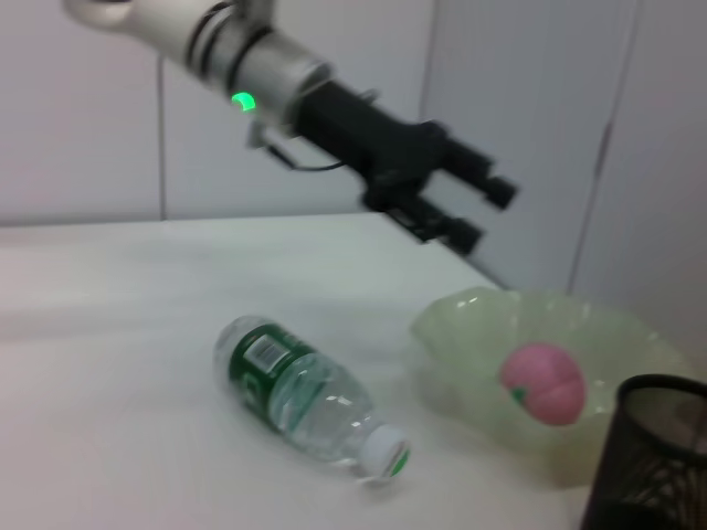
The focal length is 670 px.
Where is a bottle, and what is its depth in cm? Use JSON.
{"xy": [298, 391], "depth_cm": 45.2}
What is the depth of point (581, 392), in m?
0.49
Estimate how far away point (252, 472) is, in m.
0.44
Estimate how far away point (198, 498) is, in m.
0.42
